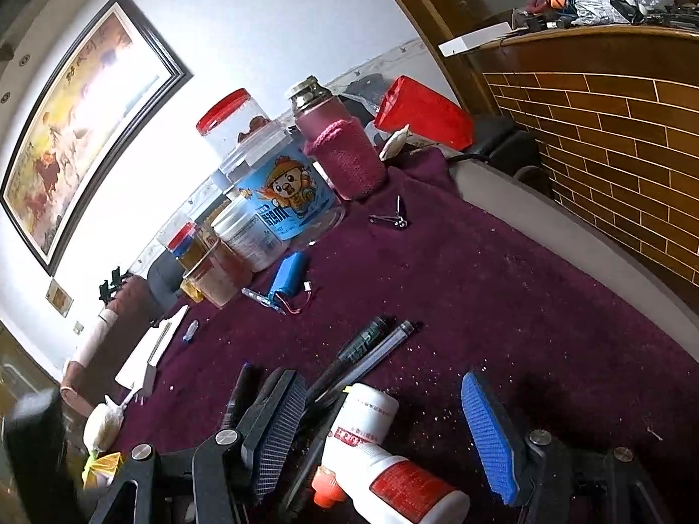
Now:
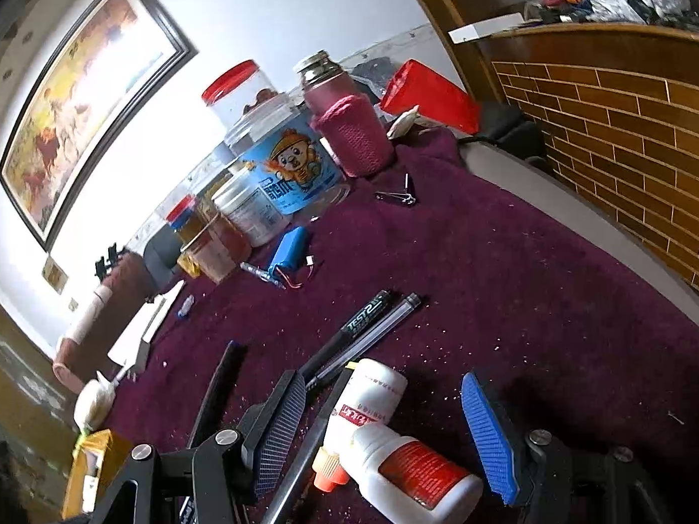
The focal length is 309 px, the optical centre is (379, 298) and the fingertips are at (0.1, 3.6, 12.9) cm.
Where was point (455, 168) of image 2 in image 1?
[443, 192]
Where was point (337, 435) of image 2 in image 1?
[333, 456]
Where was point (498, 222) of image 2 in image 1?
[486, 246]
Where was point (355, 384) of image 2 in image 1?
[349, 407]
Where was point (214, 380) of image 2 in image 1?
[219, 406]
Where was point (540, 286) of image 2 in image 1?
[527, 309]
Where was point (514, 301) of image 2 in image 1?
[502, 324]
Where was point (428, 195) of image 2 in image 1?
[419, 218]
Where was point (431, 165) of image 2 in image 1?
[421, 188]
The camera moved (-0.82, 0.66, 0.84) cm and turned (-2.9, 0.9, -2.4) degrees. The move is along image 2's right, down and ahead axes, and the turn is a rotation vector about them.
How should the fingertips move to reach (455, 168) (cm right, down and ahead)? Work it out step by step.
Match in image 1: (443, 192)
Lens distortion: too large to triangulate
Depth ≈ 19.6 cm
Right of the camera ≈ 5.3 cm
Down from the camera ≈ -9.0 cm
Offset = (right, down, depth) - fingertips = (5.3, -9.0, 19.6) - (0.1, 3.6, 12.9) = (5.2, -12.6, 6.7) cm
If I closed now, would that point be between the fingertips? no
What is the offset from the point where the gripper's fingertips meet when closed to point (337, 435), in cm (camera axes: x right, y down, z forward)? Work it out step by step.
Match in image 1: (333, 456)
Lens distortion: too large to triangulate
Depth ≈ 13.4 cm
Right of the camera ≈ -2.0 cm
Down from the camera ≈ 6.4 cm
Offset = (right, down, depth) - fingertips = (-2.0, 6.4, 13.4) - (0.1, 3.6, 12.9) = (-2.1, 2.8, 0.5) cm
If I closed now, would that point be between the fingertips? no
